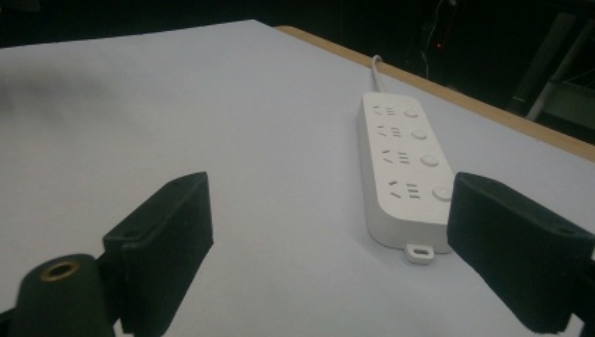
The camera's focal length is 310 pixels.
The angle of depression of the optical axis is 39°.
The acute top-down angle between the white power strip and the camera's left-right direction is 85°.
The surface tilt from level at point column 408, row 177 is 0°.
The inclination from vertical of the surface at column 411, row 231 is 5°.
